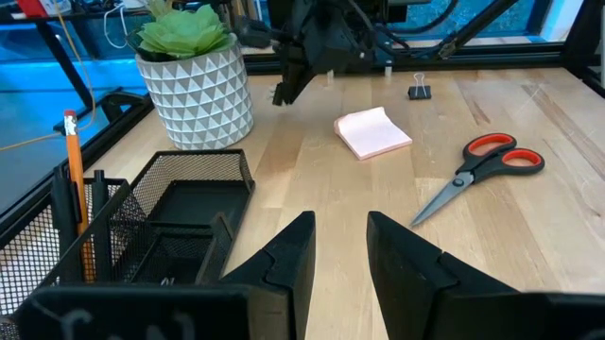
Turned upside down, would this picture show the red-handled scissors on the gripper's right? no
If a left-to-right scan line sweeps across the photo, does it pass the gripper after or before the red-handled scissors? before
